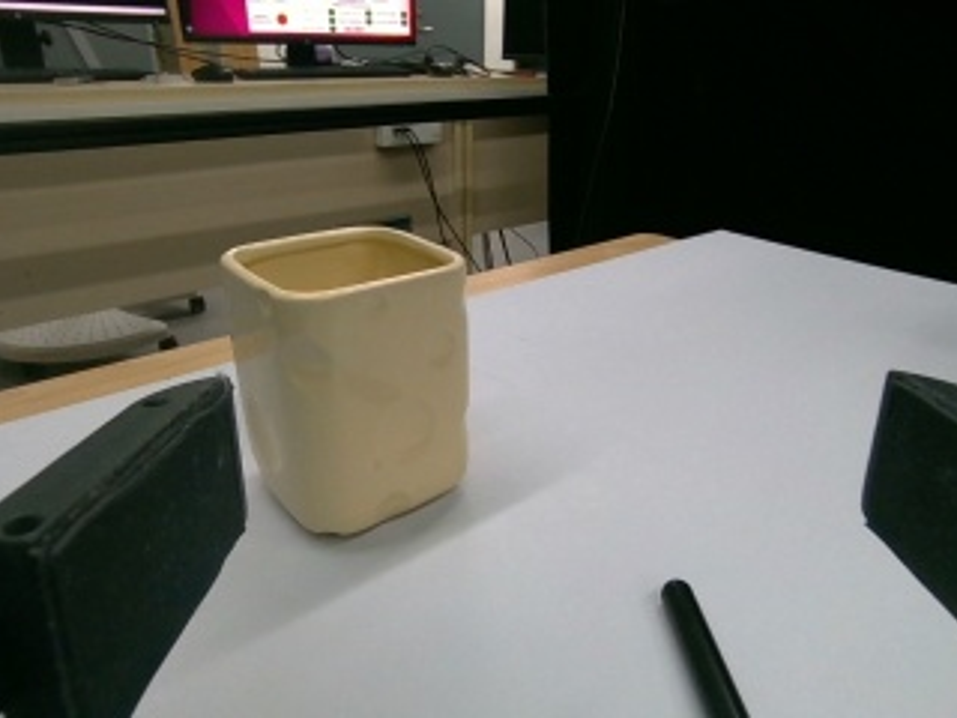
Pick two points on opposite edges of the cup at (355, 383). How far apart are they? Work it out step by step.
Actual span ≈ 13.4 cm
Endpoints: (338, 228), (372, 528)
Span in the image = sqrt((372 - 338)^2 + (528 - 228)^2) = 302 px
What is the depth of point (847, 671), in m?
0.214
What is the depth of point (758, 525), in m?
0.281
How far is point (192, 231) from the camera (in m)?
1.387
